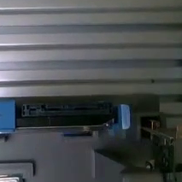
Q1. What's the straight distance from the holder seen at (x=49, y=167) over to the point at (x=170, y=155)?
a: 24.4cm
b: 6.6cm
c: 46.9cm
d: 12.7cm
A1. d

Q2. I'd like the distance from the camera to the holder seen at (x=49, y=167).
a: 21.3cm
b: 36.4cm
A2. b

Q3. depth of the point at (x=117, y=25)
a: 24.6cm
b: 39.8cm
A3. b

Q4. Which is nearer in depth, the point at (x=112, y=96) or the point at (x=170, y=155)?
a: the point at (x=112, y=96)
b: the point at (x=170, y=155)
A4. b

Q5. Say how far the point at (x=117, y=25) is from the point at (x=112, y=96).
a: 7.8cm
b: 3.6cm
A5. a

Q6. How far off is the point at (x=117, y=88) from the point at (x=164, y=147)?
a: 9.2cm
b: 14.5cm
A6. a

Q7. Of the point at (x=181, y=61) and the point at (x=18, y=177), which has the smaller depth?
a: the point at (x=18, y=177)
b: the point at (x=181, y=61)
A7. a

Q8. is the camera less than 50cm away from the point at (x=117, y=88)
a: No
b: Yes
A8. b

